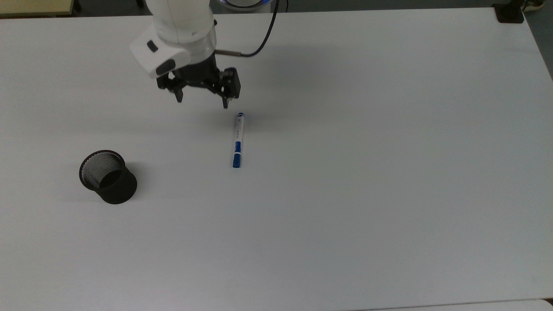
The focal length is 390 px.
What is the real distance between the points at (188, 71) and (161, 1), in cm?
14.8
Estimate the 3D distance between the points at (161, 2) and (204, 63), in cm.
14.2
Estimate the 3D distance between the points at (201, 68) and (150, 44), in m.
0.088
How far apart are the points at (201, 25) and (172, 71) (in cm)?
16.0
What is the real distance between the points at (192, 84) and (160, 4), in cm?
22.1
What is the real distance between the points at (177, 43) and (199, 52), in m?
0.037
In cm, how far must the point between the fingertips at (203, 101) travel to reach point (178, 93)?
5.2
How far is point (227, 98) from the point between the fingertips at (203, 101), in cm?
6.2
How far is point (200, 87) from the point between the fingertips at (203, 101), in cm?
6.6
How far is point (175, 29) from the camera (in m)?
0.535
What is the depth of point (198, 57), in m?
0.590
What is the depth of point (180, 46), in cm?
56.0
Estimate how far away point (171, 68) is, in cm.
58.4
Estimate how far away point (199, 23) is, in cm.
54.1
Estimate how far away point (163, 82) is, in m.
0.707
